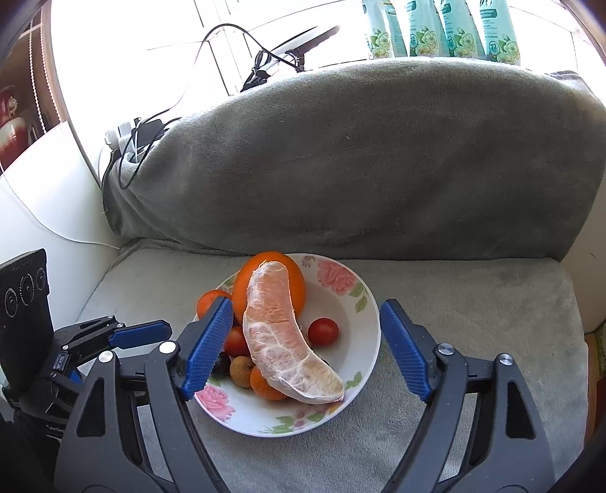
For the point at (403, 121) and the small red fruit seen at (323, 331), which is farther from the camera? -> The small red fruit seen at (323, 331) is deeper.
i need the depth for the flowered plate seen at (264, 426)
Report lengths in mm. -> 123 millimeters from the camera.
As seen in the photo, which lies farther from the camera: the point at (302, 121) or the peeled pomelo segment seen at (280, 341)? -> I think the point at (302, 121).
Can you estimate how far the peeled pomelo segment seen at (280, 341) is from the small red fruit seen at (323, 331), in mm? -> Roughly 49 millimeters.
the camera and the point at (266, 118) more than 300 millimeters apart? -> no
